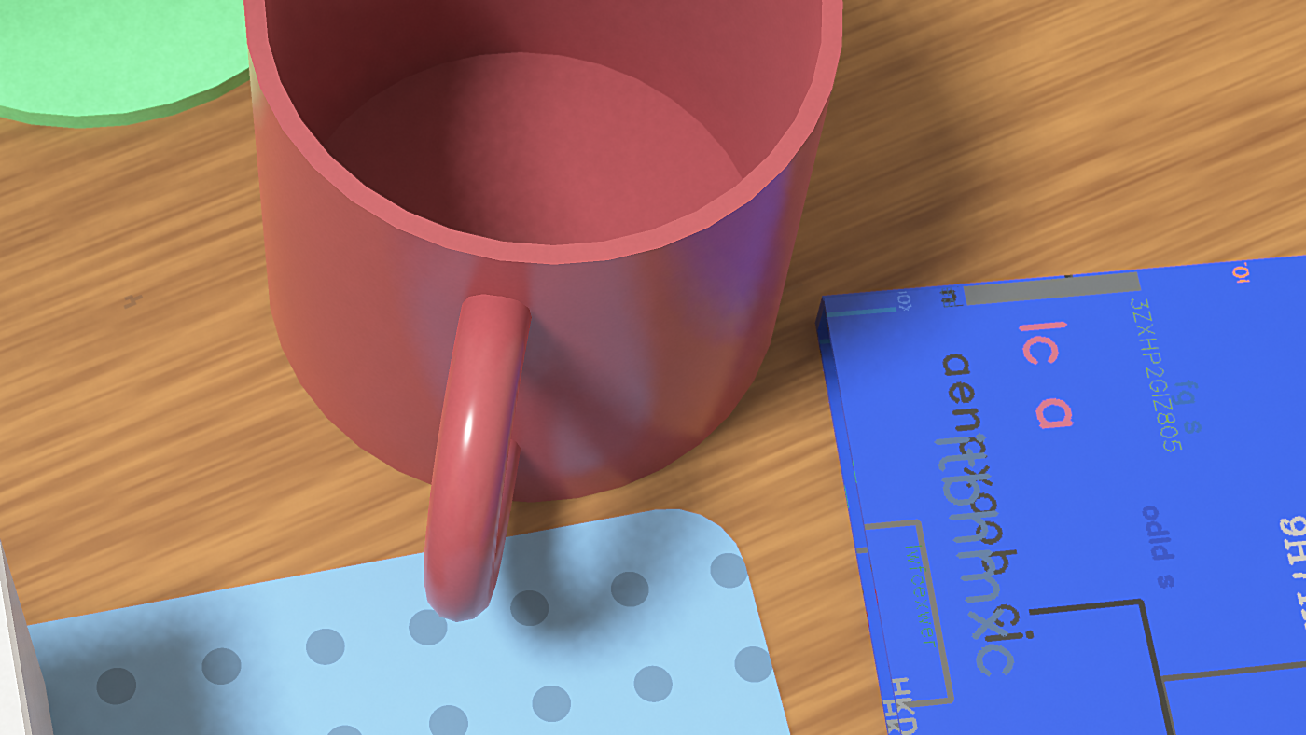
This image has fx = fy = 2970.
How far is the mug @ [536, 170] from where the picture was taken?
50.0 cm.
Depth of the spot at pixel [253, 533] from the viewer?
The depth is 47.2 cm.
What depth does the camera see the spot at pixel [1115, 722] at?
Its depth is about 45.7 cm.
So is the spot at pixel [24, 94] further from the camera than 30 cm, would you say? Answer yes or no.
Yes
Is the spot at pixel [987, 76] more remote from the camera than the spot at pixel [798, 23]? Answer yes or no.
Yes
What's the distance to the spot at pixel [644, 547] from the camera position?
I'd estimate 47.5 cm.
